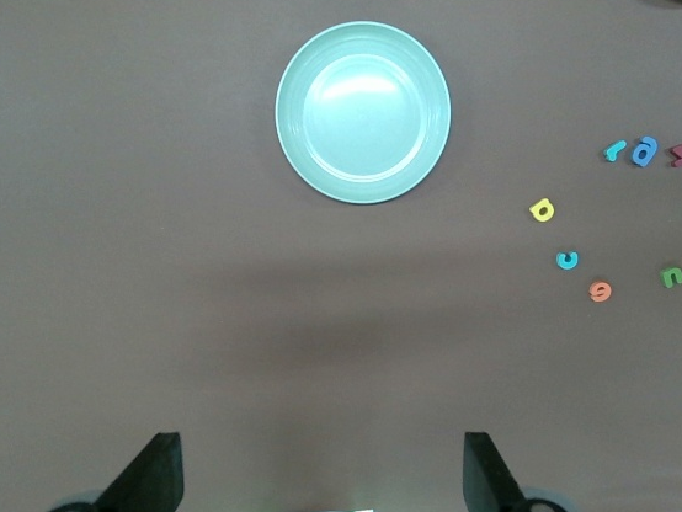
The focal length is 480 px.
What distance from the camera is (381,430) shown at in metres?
0.653

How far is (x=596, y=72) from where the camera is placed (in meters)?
0.548

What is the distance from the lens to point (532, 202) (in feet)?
1.913

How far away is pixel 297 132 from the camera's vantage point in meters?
0.552

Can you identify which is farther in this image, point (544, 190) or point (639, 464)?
point (639, 464)

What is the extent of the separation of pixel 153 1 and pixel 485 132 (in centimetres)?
40.6

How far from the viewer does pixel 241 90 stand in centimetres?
55.7

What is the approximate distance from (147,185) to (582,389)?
0.629 m

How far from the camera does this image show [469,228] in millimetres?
591

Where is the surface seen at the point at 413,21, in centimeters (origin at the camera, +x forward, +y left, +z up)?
(53.9, -8.2, 26.6)

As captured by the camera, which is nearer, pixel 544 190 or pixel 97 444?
pixel 544 190

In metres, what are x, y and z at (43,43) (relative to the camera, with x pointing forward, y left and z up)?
(0.548, 0.336, 0.240)

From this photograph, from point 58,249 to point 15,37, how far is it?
0.244 metres

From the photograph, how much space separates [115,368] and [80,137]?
0.977 feet

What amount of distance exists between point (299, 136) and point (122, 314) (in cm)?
32.4

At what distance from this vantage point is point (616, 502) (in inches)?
26.68

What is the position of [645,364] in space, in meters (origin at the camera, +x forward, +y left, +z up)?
(0.630, -0.414, -0.148)

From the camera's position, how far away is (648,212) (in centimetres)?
58.4

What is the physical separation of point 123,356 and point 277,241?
0.259 metres

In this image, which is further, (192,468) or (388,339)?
(192,468)

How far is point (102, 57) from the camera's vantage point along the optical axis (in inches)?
21.66
